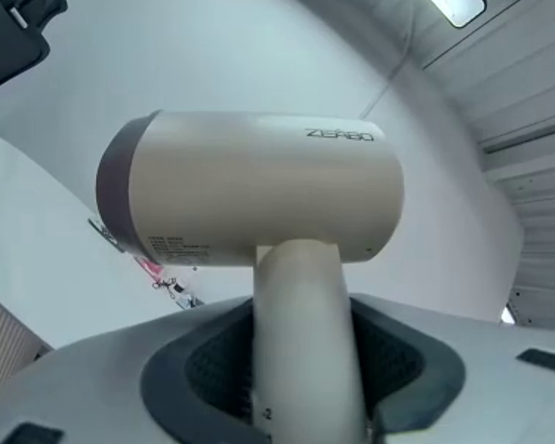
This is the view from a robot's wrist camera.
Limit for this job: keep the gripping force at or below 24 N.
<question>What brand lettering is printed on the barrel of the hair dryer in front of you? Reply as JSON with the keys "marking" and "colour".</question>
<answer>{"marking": "ZERBO", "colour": "dark"}</answer>
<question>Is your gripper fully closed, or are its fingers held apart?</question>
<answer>Your gripper is not fully closed, as its fingers are held apart around a handle.</answer>
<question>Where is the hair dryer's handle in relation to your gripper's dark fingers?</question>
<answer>The handle is between the two dark fingers of your gripper.</answer>
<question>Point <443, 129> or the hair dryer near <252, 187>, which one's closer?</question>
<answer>The hair dryer near <252, 187>.</answer>
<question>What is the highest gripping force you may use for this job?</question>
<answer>The highest gripping force you may use is 24 N.</answer>
